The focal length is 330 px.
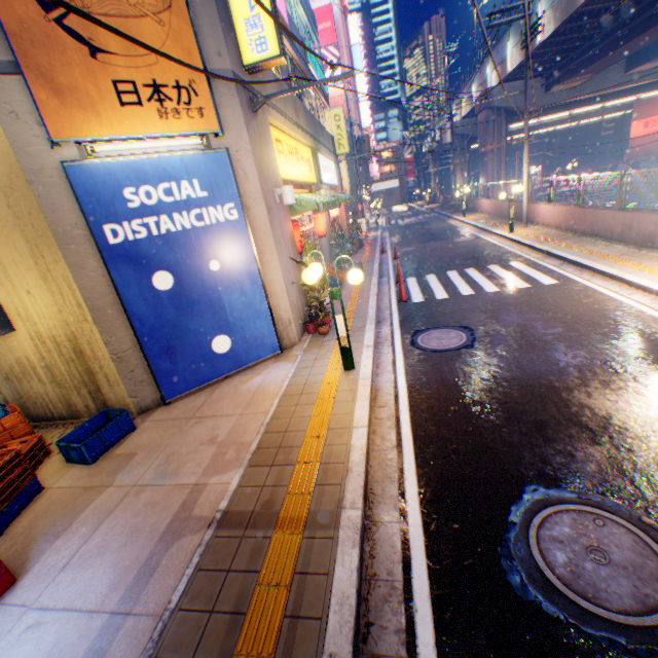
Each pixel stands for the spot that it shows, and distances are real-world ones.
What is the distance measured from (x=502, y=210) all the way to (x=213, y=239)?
851 inches

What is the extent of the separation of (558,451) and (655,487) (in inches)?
33.5

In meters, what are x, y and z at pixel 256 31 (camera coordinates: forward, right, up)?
(6.63, -1.46, 6.00)

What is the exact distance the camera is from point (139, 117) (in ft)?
17.9

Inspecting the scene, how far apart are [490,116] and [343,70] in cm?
2868

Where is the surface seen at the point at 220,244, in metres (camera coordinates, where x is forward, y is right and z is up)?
(6.57, -2.17, 1.69)

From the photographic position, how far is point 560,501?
3439mm

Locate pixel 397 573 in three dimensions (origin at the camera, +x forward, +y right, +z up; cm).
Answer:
(309, 64, -229)

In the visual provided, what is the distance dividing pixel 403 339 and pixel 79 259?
6.56 m

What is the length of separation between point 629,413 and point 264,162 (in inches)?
314

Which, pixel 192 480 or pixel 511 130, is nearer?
pixel 192 480

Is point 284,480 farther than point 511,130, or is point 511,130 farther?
point 511,130

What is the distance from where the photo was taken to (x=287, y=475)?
423cm

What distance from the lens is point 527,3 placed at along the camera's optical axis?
13.9 metres

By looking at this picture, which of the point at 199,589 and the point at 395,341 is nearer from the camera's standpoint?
the point at 199,589

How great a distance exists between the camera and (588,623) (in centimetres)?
251

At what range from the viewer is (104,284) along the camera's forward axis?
18.9 ft

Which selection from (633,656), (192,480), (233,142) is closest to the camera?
(633,656)

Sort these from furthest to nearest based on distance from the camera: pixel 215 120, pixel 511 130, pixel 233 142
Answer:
pixel 511 130 → pixel 233 142 → pixel 215 120

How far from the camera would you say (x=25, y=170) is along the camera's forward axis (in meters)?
4.95

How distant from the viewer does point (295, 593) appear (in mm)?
2906

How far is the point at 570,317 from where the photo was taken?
23.9 feet

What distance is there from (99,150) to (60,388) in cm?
453
